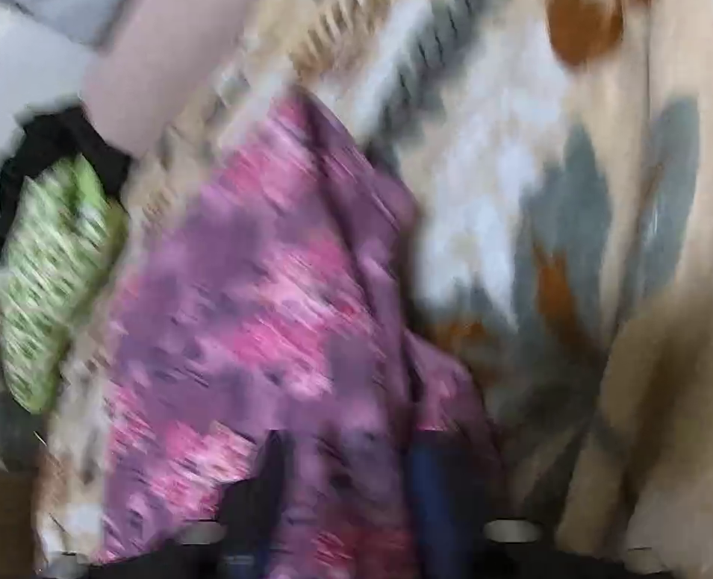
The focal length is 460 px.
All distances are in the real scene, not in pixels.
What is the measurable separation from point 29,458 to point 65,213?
2.999 ft

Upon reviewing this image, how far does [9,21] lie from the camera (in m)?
0.616

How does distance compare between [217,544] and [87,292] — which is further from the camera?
[87,292]

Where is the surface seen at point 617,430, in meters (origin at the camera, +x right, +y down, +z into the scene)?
(0.065, 0.033, 0.097)

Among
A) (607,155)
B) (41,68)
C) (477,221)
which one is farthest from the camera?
(41,68)

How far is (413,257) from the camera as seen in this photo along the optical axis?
0.202 meters

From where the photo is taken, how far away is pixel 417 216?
0.684ft

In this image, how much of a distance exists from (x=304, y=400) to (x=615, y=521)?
10.1 centimetres

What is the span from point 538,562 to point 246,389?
126 millimetres

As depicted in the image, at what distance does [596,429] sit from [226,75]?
0.579 meters

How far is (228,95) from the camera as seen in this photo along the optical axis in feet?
1.743

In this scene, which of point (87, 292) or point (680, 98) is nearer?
point (680, 98)

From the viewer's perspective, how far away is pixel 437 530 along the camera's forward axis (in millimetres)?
80

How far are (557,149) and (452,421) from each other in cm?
10.5

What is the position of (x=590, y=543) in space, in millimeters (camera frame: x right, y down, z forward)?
(60, 62, 92)

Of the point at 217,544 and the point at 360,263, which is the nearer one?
the point at 217,544

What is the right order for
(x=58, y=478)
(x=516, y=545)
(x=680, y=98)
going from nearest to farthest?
1. (x=516, y=545)
2. (x=680, y=98)
3. (x=58, y=478)

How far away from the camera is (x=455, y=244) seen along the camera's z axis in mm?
185

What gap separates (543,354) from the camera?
5.30 inches

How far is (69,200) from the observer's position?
665mm

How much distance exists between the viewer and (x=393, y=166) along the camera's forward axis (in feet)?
0.780

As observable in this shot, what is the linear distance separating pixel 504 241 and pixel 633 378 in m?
0.078

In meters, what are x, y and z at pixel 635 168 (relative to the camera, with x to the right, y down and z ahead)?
(0.089, -0.040, 0.125)
